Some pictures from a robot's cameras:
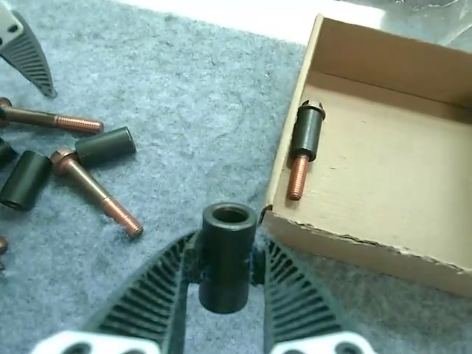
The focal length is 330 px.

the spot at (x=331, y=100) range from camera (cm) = 26.2
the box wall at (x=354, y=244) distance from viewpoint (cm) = 16.6
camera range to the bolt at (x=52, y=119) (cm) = 22.6
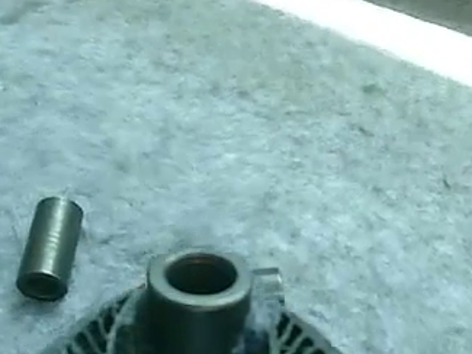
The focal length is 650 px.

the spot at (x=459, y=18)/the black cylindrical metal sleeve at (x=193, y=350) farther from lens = spot at (x=459, y=18)
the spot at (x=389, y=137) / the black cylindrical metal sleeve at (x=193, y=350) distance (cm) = 20.8
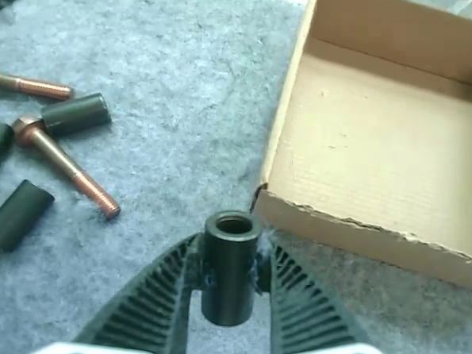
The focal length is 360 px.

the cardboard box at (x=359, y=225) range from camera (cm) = 15.9
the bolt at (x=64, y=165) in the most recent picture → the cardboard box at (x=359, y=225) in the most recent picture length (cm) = 15.7
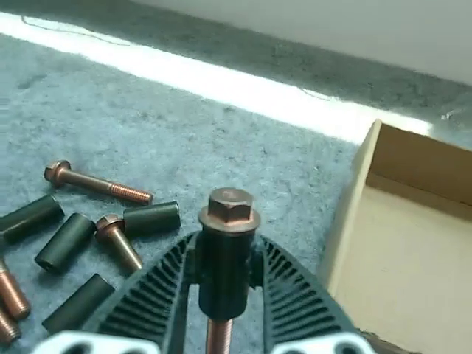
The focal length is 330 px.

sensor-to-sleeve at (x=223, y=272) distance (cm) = 11.2
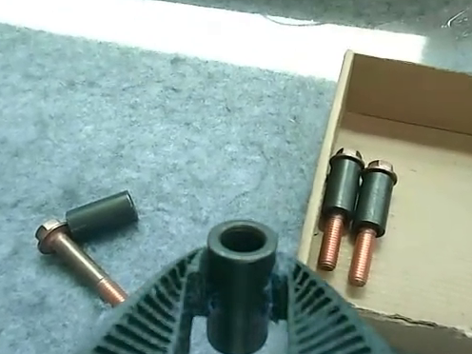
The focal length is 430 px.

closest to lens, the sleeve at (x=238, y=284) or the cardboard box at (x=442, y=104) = sleeve
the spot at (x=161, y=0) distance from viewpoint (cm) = 37.4
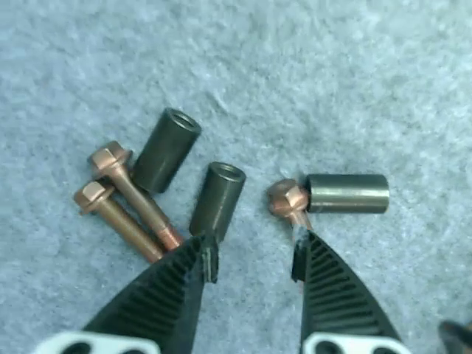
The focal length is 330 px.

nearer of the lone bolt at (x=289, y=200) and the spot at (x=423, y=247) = lone bolt at (x=289, y=200)
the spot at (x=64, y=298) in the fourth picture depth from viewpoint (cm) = 18.8
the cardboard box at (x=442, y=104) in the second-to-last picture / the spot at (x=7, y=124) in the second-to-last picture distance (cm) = 28.0
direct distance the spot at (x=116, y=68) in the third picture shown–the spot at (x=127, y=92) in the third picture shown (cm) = 2.0
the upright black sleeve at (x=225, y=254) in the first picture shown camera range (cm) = 11.5
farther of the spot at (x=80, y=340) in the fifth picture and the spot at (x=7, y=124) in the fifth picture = spot at (x=7, y=124) in the fifth picture
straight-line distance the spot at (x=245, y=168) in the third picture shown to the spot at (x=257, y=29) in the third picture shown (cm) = 11.5
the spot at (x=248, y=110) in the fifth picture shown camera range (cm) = 29.7
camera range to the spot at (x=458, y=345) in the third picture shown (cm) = 18.5
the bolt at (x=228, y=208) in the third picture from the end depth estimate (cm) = 10.5
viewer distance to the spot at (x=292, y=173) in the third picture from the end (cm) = 26.8
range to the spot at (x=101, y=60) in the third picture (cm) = 24.0
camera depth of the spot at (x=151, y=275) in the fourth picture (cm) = 9.6
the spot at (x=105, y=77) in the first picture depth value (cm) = 25.7
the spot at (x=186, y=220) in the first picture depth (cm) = 21.0
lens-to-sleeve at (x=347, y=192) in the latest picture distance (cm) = 14.5
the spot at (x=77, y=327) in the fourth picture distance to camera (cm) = 16.9
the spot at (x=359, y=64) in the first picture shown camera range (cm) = 25.7
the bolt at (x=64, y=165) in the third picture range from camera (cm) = 19.9
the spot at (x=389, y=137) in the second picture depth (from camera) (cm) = 29.8
